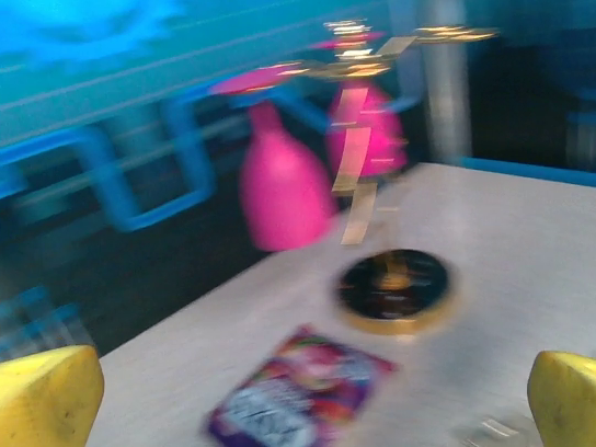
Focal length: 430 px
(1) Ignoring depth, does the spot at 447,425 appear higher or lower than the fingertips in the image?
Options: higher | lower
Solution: lower
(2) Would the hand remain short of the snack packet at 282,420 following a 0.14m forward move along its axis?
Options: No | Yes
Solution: Yes
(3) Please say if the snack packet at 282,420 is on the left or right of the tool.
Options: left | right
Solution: left
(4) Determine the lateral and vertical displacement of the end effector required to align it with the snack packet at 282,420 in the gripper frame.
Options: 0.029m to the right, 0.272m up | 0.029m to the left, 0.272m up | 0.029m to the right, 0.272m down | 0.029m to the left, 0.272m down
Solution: 0.029m to the left, 0.272m down
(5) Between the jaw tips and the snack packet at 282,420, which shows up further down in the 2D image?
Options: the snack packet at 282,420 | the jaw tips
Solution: the snack packet at 282,420
